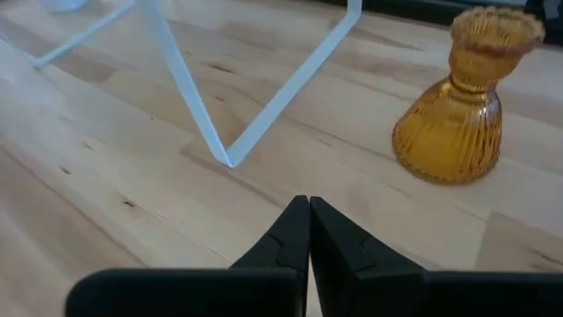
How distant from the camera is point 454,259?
16.3cm

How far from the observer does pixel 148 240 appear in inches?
7.77

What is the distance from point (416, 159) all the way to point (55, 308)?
24.2cm

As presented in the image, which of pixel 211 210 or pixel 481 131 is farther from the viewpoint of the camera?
pixel 211 210

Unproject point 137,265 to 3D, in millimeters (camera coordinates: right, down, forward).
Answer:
(-91, 67, 188)

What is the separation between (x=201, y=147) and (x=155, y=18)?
12.7cm

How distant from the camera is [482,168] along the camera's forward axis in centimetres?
18.6

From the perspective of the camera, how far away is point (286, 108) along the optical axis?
25.1cm

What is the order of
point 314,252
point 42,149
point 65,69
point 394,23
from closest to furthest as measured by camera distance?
point 314,252 → point 42,149 → point 394,23 → point 65,69

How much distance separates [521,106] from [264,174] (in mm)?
194

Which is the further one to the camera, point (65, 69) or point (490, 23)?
point (65, 69)

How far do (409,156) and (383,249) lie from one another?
5.85 inches

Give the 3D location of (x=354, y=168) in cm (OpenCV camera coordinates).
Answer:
(5.0, 0.7, 20.5)

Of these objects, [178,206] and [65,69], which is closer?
[178,206]

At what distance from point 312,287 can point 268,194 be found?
0.219 ft

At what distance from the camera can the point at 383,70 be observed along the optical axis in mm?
263

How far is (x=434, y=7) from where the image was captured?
289 mm

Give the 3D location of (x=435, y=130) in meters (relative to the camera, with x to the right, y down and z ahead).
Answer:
(0.095, -0.017, 0.185)

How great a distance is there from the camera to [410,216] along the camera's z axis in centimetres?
18.1

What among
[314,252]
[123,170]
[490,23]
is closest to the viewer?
[314,252]

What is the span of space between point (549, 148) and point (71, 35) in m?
0.51

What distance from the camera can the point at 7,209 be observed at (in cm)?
23.1

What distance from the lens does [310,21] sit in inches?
12.80
